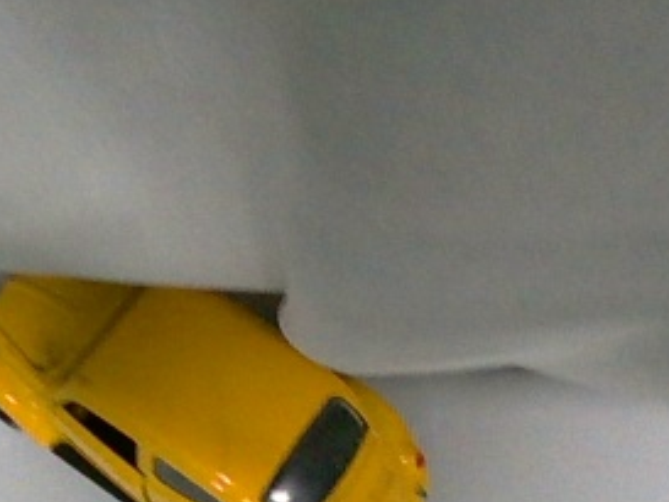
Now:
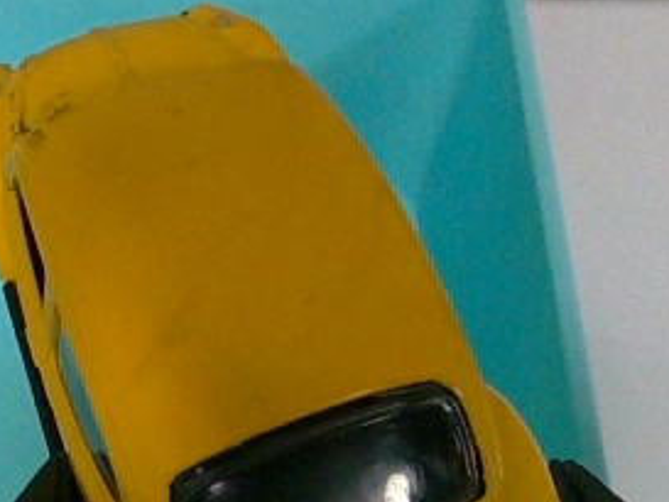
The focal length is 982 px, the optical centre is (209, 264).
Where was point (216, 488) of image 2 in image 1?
moved
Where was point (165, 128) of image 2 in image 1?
moved
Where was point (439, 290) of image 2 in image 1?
moved
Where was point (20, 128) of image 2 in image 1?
moved
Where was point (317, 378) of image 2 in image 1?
moved
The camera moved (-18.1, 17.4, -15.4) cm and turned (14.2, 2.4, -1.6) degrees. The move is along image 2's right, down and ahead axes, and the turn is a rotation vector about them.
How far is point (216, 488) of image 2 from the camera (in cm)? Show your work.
Same point in image 1: it moved, so can't triangulate
Depth by eye ≈ 7.6 cm
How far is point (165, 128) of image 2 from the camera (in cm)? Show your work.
Same point in image 1: it moved, so can't triangulate
Depth by eye ≈ 9.7 cm
